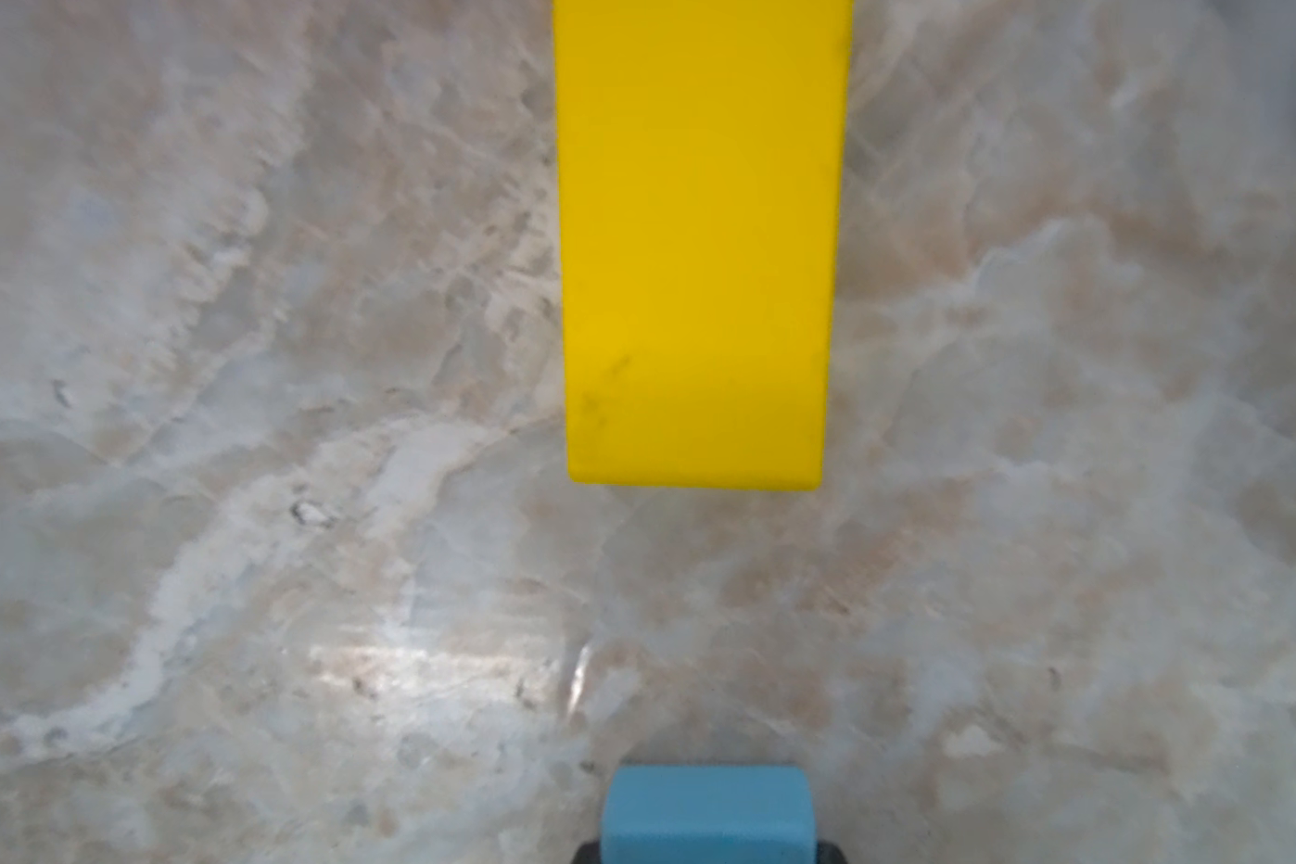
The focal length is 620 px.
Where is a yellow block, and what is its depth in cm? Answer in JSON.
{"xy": [702, 58], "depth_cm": 6.2}
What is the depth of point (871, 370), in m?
0.08
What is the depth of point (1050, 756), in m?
0.10
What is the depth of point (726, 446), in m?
0.07
